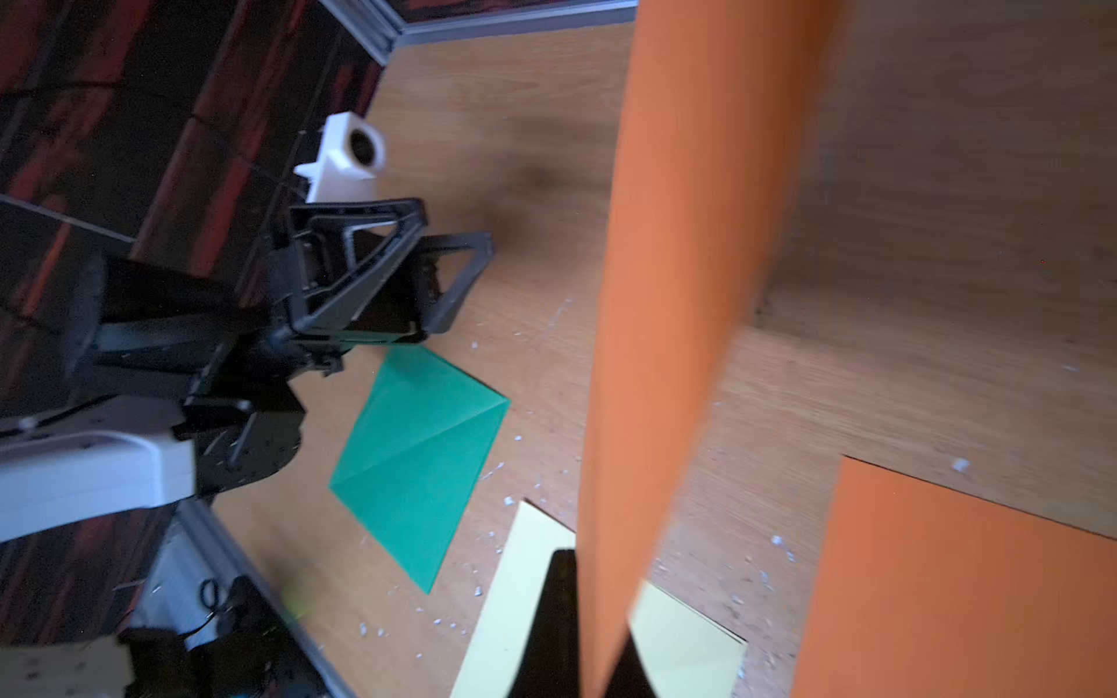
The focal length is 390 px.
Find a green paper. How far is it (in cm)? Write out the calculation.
Position in the image: (428, 423)
Edge pixels: (378, 540), (453, 366)
Span in pixels = √((453 − 378)² + (540 − 366)²) = 189 px
Physical span ≈ 19.0 cm
Depth = focal length × physical span / span in pixels = 390 × 19.0 / 189 = 39.2 cm
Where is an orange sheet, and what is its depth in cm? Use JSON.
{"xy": [963, 599], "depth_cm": 21.7}
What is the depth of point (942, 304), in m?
0.248
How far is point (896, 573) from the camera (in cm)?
23.2
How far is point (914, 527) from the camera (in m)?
0.232
